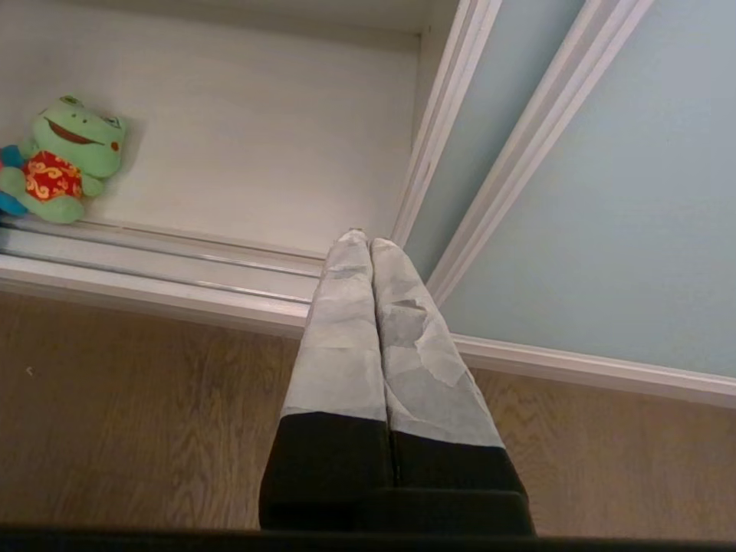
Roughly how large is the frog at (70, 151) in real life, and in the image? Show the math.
True size ≈ 17.1 cm
Edge pixels: (31, 211), (96, 113)
Apparent size = sqrt((96 - 31)^2 + (211 - 113)^2) = 118 px
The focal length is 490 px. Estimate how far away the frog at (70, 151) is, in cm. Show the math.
Depth = focal length * true size / apparent size = 490 * 17.1 / 118 = 71.0 cm
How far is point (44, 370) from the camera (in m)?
0.735
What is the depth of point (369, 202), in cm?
79.5
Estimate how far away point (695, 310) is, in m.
0.528
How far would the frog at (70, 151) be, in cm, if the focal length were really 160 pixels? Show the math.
Depth = focal length * true size / apparent size = 160 * 17.1 / 118 = 23.2 cm
